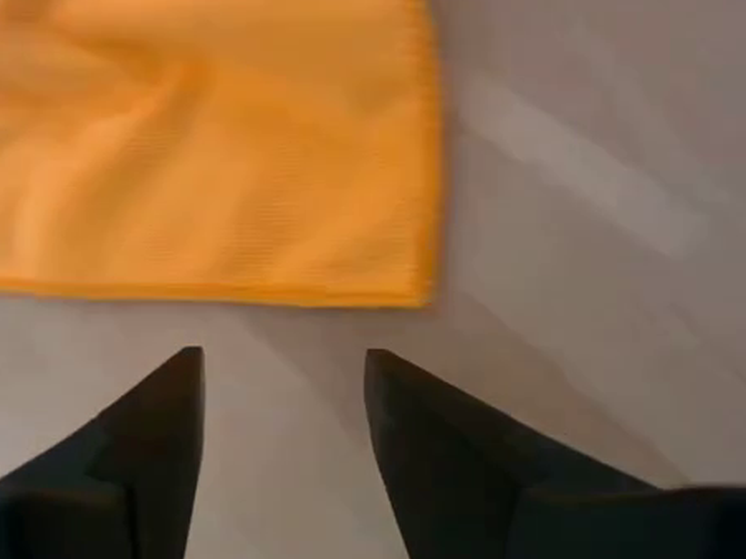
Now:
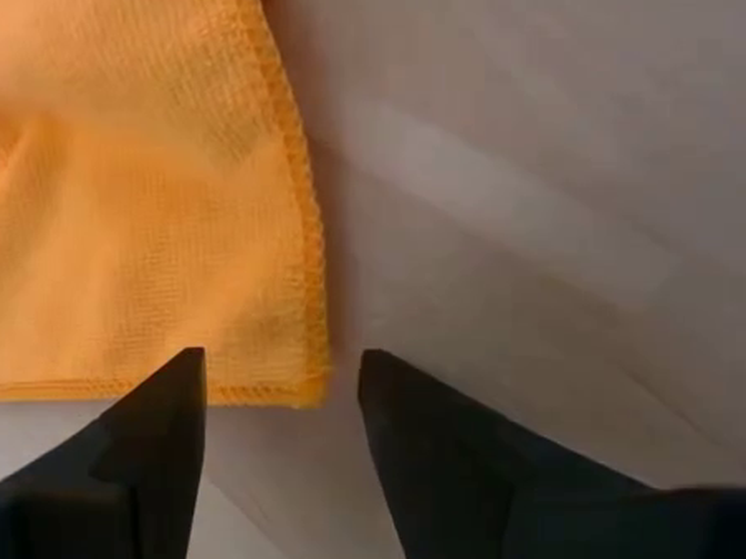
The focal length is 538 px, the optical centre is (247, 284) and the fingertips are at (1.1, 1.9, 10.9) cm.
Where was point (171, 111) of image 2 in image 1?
[326, 65]
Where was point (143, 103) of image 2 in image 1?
[303, 55]
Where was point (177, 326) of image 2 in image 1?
[297, 249]
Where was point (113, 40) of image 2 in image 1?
out of view
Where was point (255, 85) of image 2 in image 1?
[407, 52]
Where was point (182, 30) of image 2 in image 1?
out of view
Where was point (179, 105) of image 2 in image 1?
[334, 60]
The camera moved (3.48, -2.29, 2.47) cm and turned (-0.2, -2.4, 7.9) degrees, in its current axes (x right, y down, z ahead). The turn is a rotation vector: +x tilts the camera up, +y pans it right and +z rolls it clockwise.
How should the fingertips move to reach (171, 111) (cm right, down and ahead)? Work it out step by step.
Match in image 1: (326, 65)
Lens distortion: small
Without the rotation = (326, 65) rotated by (0.2, 2.4, -7.9) degrees = (318, 51)
Shift in x = 318 - 171 = 147 px
Pixels from centre = 318 - 247 = 71 px
Depth = (focal length × move right - pixels from centre × move ahead) / shift = (538 × 3.48 - 71 × 2.47) / 147 = (1872.24 - 175.37) / 147 = 1696.87 / 147 = 11.5 cm
Right of the camera = (x - centre x) × depth / focal length = (171 - 247) × 11.5 / 538 = -1.6 cm
Down from the camera = (y - centre y) × depth / focal length = (111 - 284) × 11.5 / 538 = -3.7 cm
From the fingertips = (right, down, depth) - fingertips = (-1.6, -3.7, 11.5) - (1.1, 1.9, 10.9) = (-2.7, -5.6, 0.6) cm
Is that point where the fingertips would close? no
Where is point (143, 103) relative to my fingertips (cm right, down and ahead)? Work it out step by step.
Match in image 1: (303, 55)
Lens distortion: small
Without the rotation = (303, 55) rotated by (0.2, 2.4, -7.9) degrees = (294, 45)
Shift in x = 294 - 143 = 151 px
Pixels from centre = 294 - 247 = 47 px
Depth = (focal length × move right - pixels from centre × move ahead) / shift = (538 × 3.48 - 47 × 2.47) / 151 = (1872.24 - 116.09) / 151 = 1756.15 / 151 = 11.6 cm
Right of the camera = (x - centre x) × depth / focal length = (143 - 247) × 11.6 / 538 = -2.2 cm
Down from the camera = (y - centre y) × depth / focal length = (103 - 284) × 11.6 / 538 = -3.9 cm
From the fingertips = (right, down, depth) - fingertips = (-2.2, -3.9, 11.6) - (1.1, 1.9, 10.9) = (-3.3, -5.8, 0.7) cm
Is that point where the fingertips would close? no
